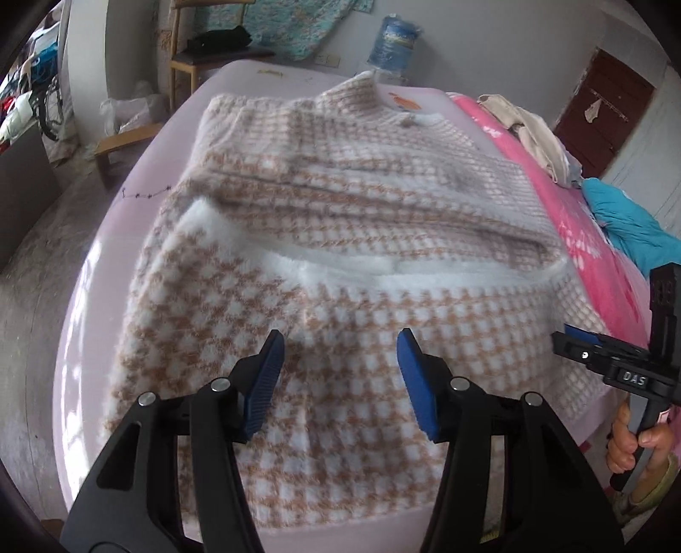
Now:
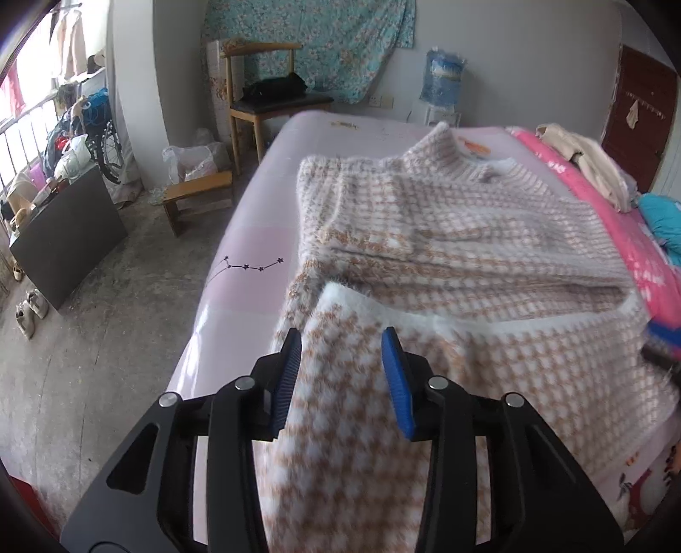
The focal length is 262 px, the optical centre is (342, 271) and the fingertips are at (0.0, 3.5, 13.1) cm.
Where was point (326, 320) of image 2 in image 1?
[186, 243]
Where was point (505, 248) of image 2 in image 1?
[402, 181]
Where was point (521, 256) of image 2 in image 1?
[416, 187]
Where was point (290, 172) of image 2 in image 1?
[201, 111]
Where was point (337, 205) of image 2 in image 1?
[227, 133]
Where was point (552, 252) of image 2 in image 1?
[460, 193]
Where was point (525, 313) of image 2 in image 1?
[418, 247]
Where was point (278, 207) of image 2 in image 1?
[181, 142]
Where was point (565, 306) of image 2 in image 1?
[473, 249]
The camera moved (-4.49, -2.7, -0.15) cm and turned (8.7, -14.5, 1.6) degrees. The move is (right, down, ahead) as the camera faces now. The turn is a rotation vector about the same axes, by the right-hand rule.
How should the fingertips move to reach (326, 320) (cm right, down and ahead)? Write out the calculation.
Match in image 1: (186, 243)
Lens distortion: too large to triangulate
Depth ~ 14.6 cm
Right of the camera = (x - centre x) * depth / focal length = (326 - 342) * 14.6 / 262 = -0.9 cm
Down from the camera = (y - centre y) * depth / focal length = (320 - 271) * 14.6 / 262 = 2.7 cm
Offset = (right, down, depth) - fingertips = (-0.9, 2.7, 14.6) - (0.0, 3.5, 13.1) = (-0.9, -0.8, 1.5) cm
Would closing now pinch that exact spot? no
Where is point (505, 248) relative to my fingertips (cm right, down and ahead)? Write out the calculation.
Match in image 1: (402, 181)
Lens distortion: too large to triangulate
Depth ~ 20.1 cm
Right of the camera ~ 14.6 cm
Down from the camera ~ -2.1 cm
Offset = (right, down, depth) - fingertips = (14.6, -2.1, 20.1) - (0.0, 3.5, 13.1) = (14.6, -5.6, 7.0) cm
Would closing now pinch that exact spot? no
